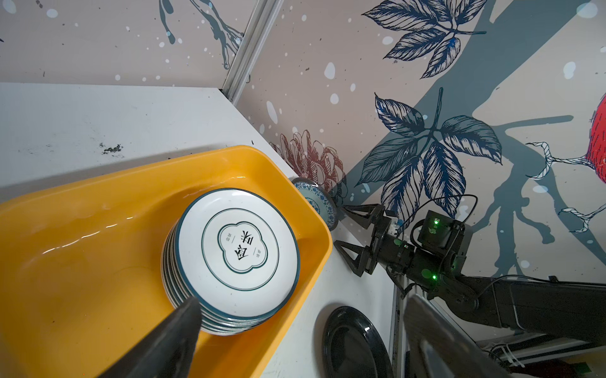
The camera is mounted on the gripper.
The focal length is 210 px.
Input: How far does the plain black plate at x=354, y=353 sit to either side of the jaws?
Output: That's 0.088 m right.
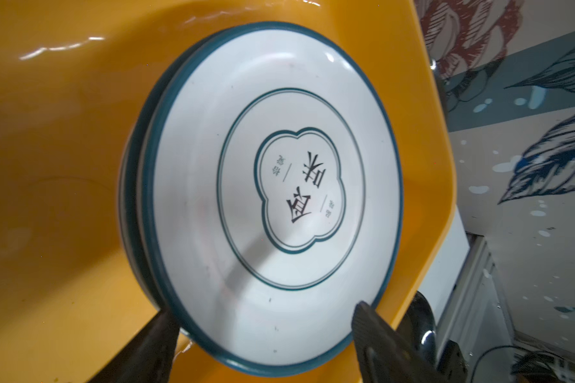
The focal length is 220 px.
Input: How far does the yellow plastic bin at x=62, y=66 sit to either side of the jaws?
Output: That's 0.105 m left.
